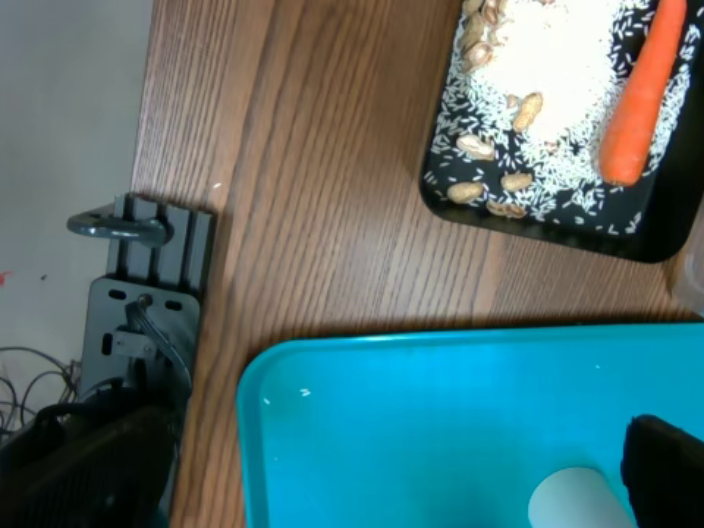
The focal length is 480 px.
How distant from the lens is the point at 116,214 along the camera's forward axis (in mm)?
318

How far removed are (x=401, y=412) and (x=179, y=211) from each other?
21.6cm

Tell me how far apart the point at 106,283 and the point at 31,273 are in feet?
3.44

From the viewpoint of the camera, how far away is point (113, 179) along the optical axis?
112.8 cm

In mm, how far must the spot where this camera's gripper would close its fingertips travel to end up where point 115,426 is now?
50

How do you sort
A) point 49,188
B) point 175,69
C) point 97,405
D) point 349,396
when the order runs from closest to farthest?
point 97,405, point 175,69, point 349,396, point 49,188

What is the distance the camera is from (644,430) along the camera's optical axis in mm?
83

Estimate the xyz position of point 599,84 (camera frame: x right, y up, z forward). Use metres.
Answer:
(0.168, 0.123, 0.308)

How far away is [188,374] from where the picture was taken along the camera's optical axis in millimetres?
338

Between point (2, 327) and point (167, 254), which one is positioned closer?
point (167, 254)

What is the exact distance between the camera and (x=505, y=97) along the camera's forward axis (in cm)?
31.1

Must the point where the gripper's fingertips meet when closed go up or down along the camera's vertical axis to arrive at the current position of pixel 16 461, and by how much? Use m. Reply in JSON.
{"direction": "down", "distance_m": 0.048}

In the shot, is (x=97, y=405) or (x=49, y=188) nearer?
(x=97, y=405)

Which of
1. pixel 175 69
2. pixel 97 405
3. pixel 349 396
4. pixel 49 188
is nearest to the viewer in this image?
pixel 97 405

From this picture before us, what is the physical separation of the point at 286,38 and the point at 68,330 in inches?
45.13

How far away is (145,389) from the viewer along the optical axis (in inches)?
12.74

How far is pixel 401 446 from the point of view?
1.228 feet

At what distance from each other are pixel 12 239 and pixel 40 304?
160 millimetres

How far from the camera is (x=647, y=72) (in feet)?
0.95

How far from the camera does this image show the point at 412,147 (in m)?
0.32

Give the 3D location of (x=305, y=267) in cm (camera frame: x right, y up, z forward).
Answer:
(-3.2, -0.3, 34.3)

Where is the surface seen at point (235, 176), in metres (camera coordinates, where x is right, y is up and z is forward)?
(-0.077, 0.058, 0.329)

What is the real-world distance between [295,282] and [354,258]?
0.147 feet

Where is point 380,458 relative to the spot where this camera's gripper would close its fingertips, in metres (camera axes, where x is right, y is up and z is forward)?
(0.015, -0.120, 0.282)

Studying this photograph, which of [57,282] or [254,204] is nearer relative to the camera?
[254,204]

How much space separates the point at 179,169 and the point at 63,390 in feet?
3.78

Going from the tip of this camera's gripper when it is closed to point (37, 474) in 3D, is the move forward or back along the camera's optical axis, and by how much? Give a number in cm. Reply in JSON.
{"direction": "back", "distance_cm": 2.6}
